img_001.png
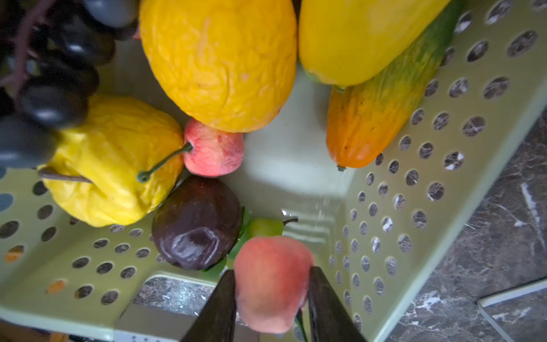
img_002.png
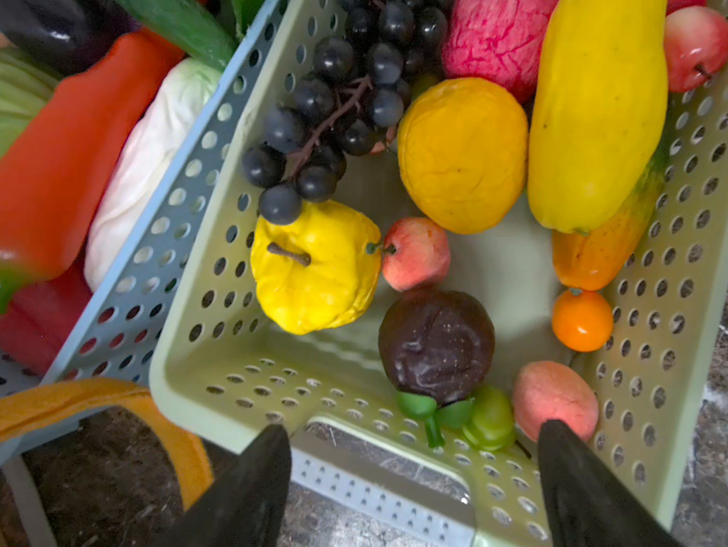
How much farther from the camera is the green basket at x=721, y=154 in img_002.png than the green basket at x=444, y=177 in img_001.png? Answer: 8.2 cm
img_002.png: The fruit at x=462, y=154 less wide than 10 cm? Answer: Yes
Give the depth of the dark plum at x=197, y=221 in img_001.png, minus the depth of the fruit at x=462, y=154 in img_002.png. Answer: -4.7 cm
